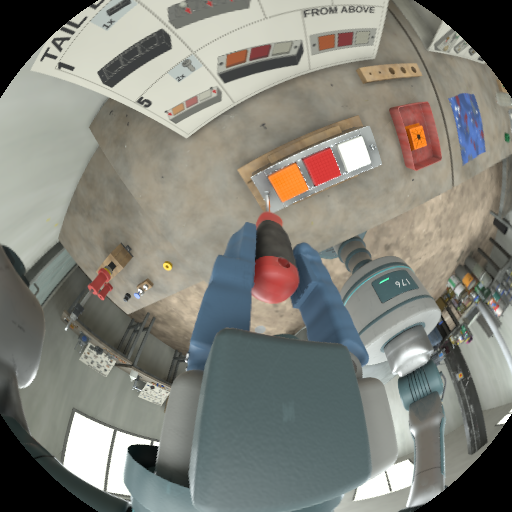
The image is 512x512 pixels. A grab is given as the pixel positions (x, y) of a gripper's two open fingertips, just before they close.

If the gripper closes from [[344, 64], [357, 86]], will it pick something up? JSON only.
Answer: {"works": false, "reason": "misses"}

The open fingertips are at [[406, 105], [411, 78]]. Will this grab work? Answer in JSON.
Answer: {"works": false, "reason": "finger_hits_object"}

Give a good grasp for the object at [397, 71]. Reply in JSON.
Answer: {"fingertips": [[385, 61], [396, 83]]}

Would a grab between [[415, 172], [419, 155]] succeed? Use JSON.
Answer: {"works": true}

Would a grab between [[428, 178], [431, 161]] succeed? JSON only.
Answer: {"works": false, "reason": "finger_hits_object"}

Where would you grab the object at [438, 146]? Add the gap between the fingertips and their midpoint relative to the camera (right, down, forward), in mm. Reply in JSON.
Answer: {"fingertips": [[420, 152], [425, 170]], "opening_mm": 47, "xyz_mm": [384, -216, 247]}

